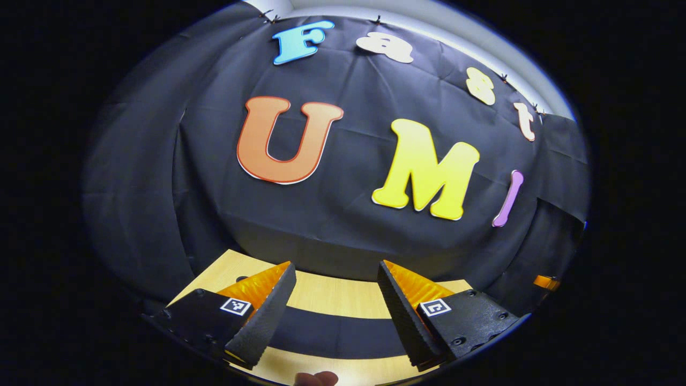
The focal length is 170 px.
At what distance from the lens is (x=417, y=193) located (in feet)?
1.654

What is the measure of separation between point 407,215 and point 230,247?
0.681 metres

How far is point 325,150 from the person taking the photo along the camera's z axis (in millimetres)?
471

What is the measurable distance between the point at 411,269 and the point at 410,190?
364 mm

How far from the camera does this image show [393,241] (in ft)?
1.749

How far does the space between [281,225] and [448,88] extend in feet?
2.724

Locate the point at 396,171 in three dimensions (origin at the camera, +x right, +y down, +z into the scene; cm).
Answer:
(16.2, -8.4, 48.7)

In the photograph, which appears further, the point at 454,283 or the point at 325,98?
the point at 454,283

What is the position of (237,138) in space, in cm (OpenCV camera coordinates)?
(-34.4, -21.8, 45.5)

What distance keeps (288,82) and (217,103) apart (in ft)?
0.887

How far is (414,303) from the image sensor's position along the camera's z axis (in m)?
0.071

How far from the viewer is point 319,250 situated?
0.535 m

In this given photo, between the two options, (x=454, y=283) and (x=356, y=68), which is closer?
(x=356, y=68)

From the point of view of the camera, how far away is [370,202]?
1.659ft

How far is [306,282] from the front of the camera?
524 millimetres

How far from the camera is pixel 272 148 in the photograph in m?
0.465

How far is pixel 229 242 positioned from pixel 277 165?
1.335 ft

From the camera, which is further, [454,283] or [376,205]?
[454,283]

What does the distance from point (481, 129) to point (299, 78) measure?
2.308 feet

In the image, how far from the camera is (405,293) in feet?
0.275

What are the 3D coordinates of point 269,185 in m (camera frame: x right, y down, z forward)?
(-0.220, -0.039, 0.483)
